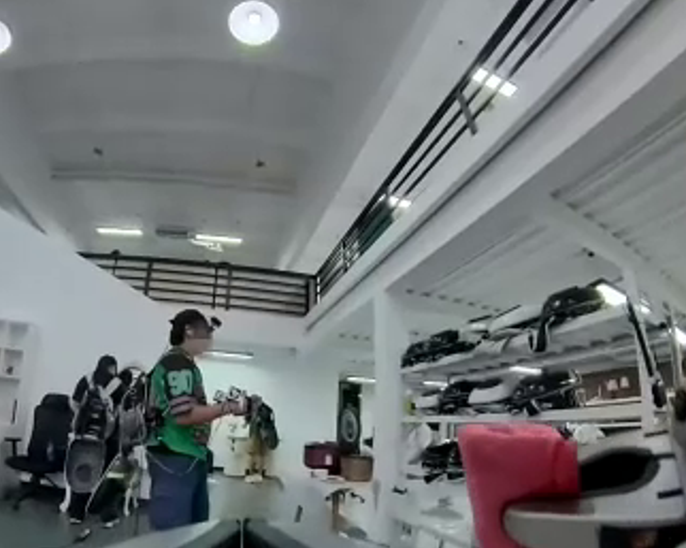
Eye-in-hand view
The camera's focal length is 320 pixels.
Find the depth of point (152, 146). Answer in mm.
5413 millimetres or so.
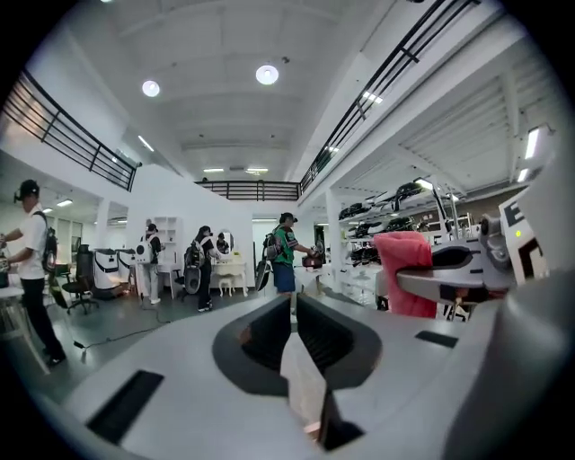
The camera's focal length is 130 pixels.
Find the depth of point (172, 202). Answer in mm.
2792 millimetres or so.
